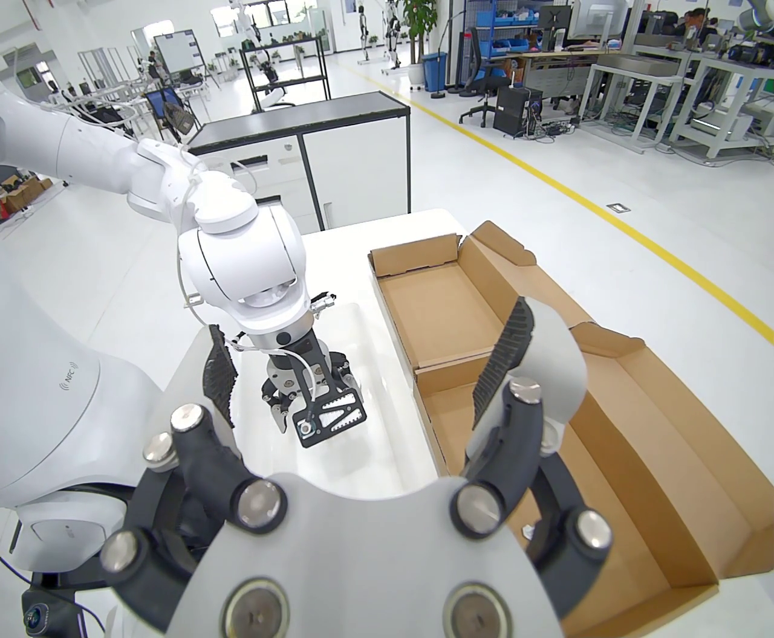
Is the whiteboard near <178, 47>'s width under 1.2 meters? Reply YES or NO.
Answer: YES
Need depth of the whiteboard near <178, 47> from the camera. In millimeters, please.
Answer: Around 4085 millimeters
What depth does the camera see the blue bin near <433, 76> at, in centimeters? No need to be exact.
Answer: Around 450 centimeters
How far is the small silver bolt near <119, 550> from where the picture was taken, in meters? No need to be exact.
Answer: Around 0.05 meters
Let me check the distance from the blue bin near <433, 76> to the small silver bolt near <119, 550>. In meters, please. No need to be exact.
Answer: Around 5.86 meters
